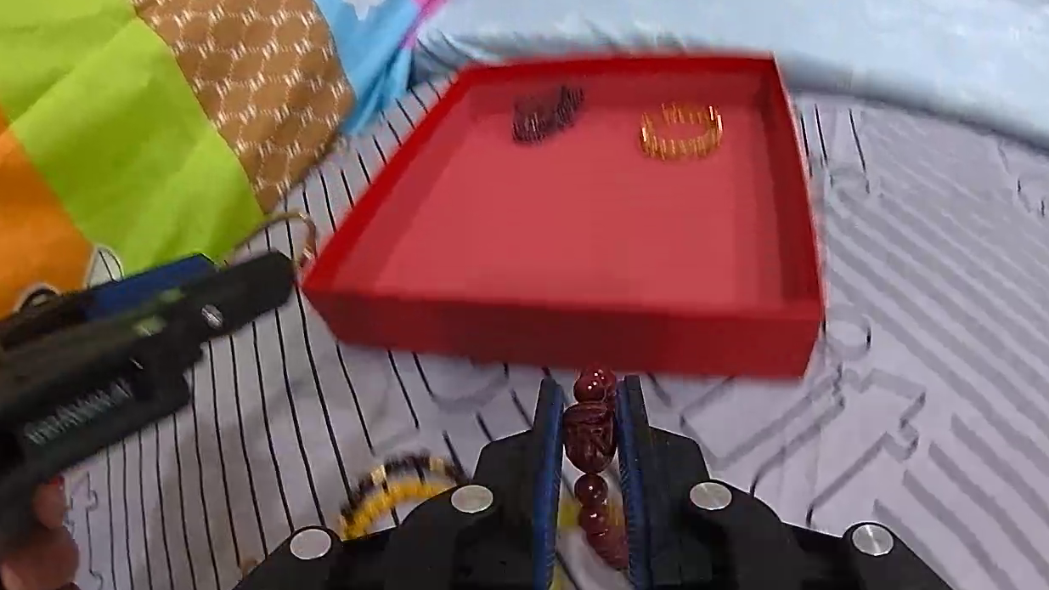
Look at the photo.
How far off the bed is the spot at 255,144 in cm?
5.3cm
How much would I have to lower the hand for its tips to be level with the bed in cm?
8.6cm
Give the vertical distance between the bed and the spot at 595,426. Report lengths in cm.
9.5cm
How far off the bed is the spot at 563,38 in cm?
2.7cm
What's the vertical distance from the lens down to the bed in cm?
20.3cm
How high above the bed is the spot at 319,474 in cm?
0.0cm
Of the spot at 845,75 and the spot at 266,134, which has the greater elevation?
The spot at 266,134
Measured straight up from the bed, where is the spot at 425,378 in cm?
0.0cm
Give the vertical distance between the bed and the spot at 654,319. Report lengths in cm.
4.6cm
